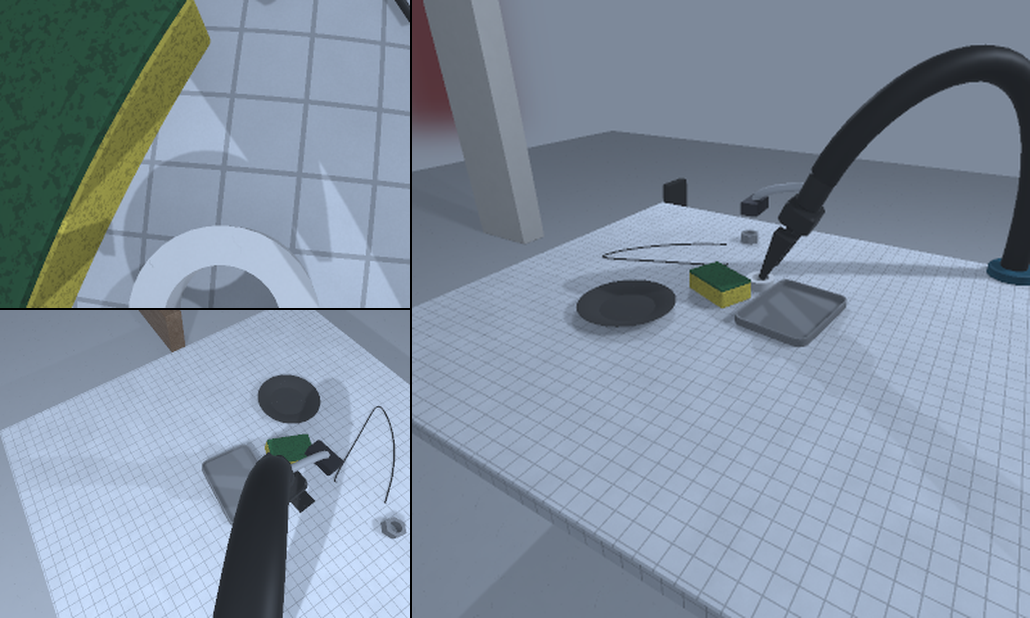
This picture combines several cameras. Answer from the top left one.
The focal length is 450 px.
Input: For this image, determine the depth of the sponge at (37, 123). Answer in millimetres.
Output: ~109 millimetres
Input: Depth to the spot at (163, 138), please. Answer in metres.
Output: ~0.143 metres
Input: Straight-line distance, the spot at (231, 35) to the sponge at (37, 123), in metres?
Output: ~0.069 metres
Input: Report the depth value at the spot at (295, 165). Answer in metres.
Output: ~0.133 metres
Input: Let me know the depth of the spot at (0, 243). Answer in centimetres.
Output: ~10.6 centimetres
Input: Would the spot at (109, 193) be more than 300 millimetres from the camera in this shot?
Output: no
